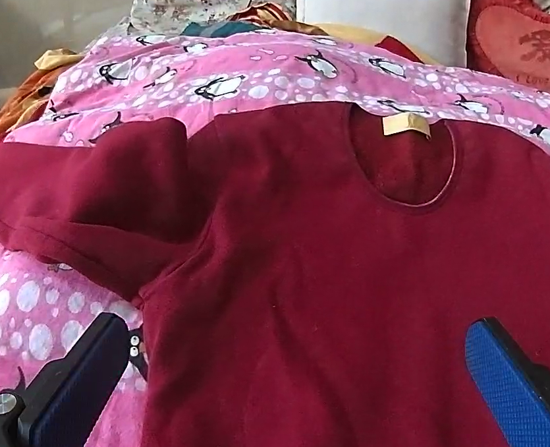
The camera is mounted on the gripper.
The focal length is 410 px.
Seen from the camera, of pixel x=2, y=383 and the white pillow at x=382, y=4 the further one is the white pillow at x=382, y=4.
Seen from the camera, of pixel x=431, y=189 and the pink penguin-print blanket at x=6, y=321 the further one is pixel x=431, y=189.
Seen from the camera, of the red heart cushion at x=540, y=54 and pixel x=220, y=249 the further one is the red heart cushion at x=540, y=54.
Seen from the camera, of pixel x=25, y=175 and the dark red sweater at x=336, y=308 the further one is pixel x=25, y=175.
